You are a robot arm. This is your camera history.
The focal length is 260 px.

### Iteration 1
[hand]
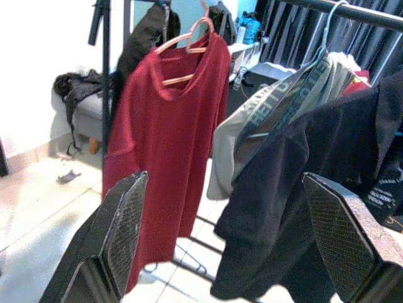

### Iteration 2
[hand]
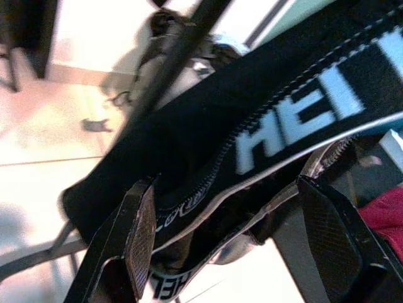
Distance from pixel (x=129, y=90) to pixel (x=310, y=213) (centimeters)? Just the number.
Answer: 103.6
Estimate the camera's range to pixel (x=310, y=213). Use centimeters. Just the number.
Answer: 9.4
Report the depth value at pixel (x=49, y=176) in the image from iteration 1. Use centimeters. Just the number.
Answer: 119.9
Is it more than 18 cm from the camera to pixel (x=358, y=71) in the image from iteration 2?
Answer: no
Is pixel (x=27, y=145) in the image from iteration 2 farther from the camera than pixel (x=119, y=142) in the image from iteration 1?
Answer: yes
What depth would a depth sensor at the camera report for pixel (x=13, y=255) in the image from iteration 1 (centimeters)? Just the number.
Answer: 86.6
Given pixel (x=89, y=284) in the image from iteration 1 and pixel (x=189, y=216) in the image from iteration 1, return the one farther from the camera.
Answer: pixel (x=189, y=216) in the image from iteration 1
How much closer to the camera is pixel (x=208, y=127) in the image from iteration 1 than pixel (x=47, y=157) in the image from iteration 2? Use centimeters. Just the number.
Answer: 22.5
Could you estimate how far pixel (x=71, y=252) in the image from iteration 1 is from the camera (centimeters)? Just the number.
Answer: 6.9
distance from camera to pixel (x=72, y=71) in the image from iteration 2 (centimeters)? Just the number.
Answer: 89.1
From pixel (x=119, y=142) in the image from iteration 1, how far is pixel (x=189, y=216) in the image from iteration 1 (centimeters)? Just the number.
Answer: 33.6
